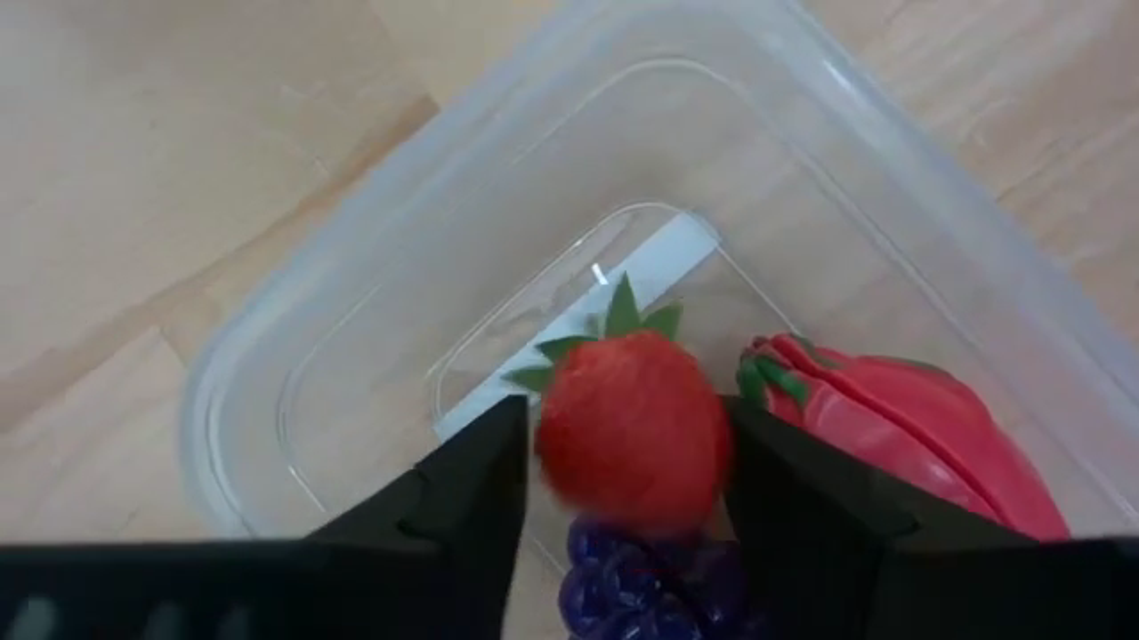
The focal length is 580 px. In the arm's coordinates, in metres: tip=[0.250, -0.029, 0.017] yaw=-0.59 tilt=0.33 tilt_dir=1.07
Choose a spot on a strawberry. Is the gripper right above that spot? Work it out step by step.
Strawberry: pixel (634, 432)
Spot straight below the gripper: (627, 424)
Offset right in the picture ≈ -0.001 m
Offset up in the picture ≈ 0.004 m
Picture right, in the arm's axes = (cos(yaw), sin(yaw)) = (cos(-0.59), sin(-0.59)) = (0.831, -0.556)
Picture up, in the arm's axes = (-sin(yaw), cos(yaw)) = (0.556, 0.831)
Move = offset right × picture right + offset up × picture up = -0.001 × (0.831, -0.556) + 0.004 × (0.556, 0.831) = (0.001, 0.004) m
New position = tip + move = (0.250, -0.029) + (0.001, 0.004) = (0.251, -0.025) m
Length of the move = √(0.001² + 0.004²) = 0.004 m
Lined up (within 0.02 m)? 0.004 < 0.02, so yes
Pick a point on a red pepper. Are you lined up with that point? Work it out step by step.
Red pepper: pixel (890, 427)
Spot straight below the gripper: (627, 424)
Offset right in the picture ≈ 0.046 m
Offset up in the picture ≈ 0.002 m
Picture right, in the arm's axes = (cos(yaw), sin(yaw)) = (cos(-0.59), sin(-0.59)) = (0.831, -0.556)
Picture up, in the arm's axes = (-sin(yaw), cos(yaw)) = (0.556, 0.831)
Move = offset right × picture right + offset up × picture up = 0.046 × (0.831, -0.556) + 0.002 × (0.556, 0.831) = (0.039, -0.024) m
New position = tip + move = (0.250, -0.029) + (0.039, -0.024) = (0.289, -0.053) m
Length of the move = √(0.039² + (-0.024)²) = 0.046 m
Lined up (within 0.02 m)? 0.046 ≥ 0.02, so no
